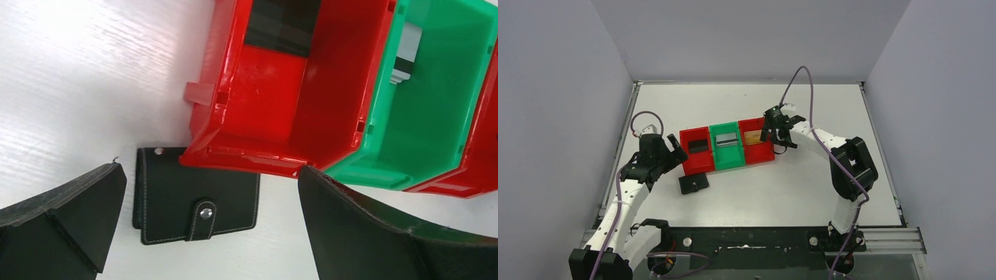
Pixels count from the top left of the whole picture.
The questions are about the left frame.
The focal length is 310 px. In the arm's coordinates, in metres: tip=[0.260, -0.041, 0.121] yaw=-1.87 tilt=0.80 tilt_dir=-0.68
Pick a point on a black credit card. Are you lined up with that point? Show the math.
Black credit card: at (281, 14)
Going straight down, the gripper lands at: (166, 134)
Error right in the picture ≈ 0.099 m
Error up in the picture ≈ 0.101 m
Picture right, in the arm's axes = (cos(yaw), sin(yaw)) = (cos(-1.87), sin(-1.87)) = (-0.295, -0.956)
Picture up, in the arm's axes = (-sin(yaw), cos(yaw)) = (0.956, -0.295)
Move = error right × picture right + error up × picture up = 0.099 × (-0.295, -0.956) + 0.101 × (0.956, -0.295) = (0.067, -0.124) m
Goal = tip + move = (0.260, -0.041) + (0.067, -0.124) = (0.327, -0.165) m
Length of the move = √(0.067² + (-0.124)²) = 0.141 m
Lined up (within 0.02 m)? 0.141 ≥ 0.02, so no
